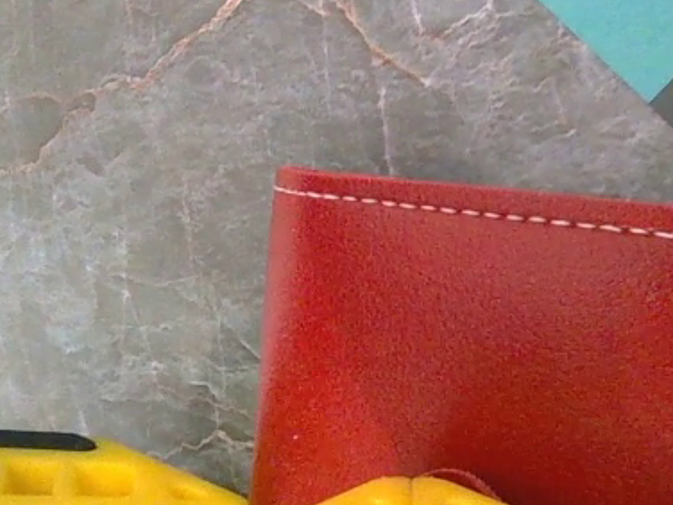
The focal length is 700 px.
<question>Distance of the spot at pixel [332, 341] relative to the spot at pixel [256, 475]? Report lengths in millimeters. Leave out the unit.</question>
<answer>31</answer>
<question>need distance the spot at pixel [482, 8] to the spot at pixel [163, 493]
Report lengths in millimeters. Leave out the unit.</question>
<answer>98</answer>
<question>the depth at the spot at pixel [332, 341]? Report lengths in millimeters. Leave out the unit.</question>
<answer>106</answer>
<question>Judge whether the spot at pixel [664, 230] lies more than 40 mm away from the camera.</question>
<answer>yes</answer>
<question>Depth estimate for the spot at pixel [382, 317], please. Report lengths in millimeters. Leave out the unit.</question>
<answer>100</answer>
